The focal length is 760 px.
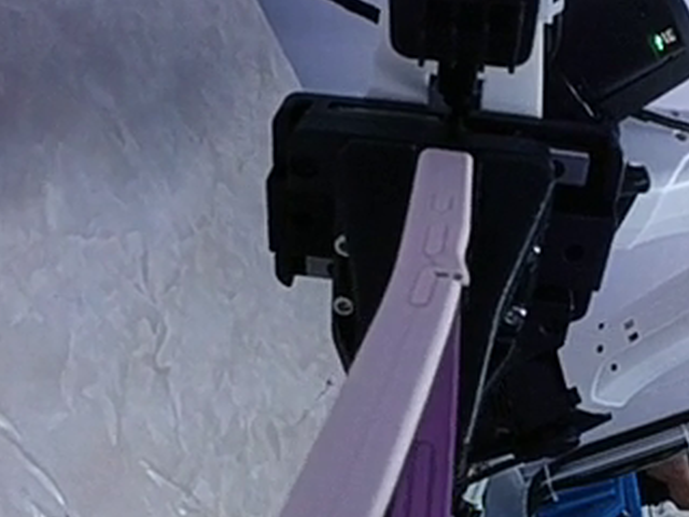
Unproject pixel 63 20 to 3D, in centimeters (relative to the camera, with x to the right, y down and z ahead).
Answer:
(-14.7, -12.4, 36.6)

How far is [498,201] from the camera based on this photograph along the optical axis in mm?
183

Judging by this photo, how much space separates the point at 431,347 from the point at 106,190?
0.283 m

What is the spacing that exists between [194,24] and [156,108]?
0.384 feet

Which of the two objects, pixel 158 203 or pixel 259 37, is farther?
pixel 259 37

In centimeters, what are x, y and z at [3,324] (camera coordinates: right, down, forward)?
(-12.8, 2.6, 26.6)

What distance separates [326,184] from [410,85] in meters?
0.037

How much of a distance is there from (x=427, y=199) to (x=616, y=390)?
0.478 m

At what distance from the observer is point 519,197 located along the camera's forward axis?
18.3 centimetres

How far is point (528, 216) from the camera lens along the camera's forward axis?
18.0 centimetres

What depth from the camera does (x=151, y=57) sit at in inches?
17.36

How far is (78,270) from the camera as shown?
0.319 meters

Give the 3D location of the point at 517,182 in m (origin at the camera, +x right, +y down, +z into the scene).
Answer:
(0.043, -0.019, 0.186)

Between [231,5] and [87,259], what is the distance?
0.336m

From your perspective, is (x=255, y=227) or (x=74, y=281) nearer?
(x=74, y=281)

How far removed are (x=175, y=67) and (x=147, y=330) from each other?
194mm

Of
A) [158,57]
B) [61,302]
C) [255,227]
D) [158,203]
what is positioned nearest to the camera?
[61,302]

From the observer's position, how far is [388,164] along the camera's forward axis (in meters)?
0.193

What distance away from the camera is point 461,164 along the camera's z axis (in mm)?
158

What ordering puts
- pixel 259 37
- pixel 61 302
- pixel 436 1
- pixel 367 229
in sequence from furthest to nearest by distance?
pixel 259 37, pixel 61 302, pixel 367 229, pixel 436 1

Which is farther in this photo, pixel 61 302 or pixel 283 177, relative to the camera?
pixel 61 302

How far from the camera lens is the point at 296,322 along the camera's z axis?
0.498 m

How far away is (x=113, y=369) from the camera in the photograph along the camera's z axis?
0.316 meters
